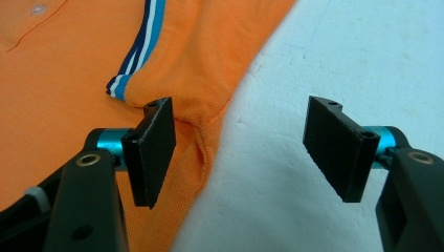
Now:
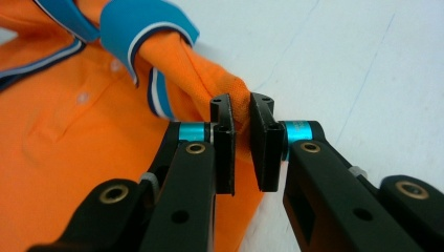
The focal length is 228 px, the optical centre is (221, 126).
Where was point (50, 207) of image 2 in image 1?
[37, 75]
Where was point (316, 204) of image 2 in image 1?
on the gripper
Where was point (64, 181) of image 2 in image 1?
[52, 54]
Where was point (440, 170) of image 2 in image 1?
[418, 14]
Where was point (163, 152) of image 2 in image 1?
on the gripper
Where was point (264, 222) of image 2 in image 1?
[268, 62]
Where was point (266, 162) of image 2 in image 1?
on the gripper
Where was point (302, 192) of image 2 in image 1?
on the gripper
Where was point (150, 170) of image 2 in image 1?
on the gripper
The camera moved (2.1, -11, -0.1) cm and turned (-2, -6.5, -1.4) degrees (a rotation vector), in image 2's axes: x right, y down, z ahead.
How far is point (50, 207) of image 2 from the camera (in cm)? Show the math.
Same point in image 1: (37, 75)
Lens distortion: small
With the camera's turn undone = (37, 75) rotated by (2, 6.5, 1.4) degrees = (76, 67)
Shift in y = 67 - 207 = -140 px
Pixels from centre = 67 - 126 = -59 px
Depth = (focal length · move down - pixels from centre · move ahead) / shift = (228 · (-11) - (-59) · (-0.1)) / (-140) = (-2508 - 5.9) / (-140) = -2513.9 / (-140) = 18.0 cm
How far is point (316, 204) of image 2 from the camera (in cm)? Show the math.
Same point in image 1: it moves with the camera, so can't triangulate
Estimated depth ≈ 5.9 cm
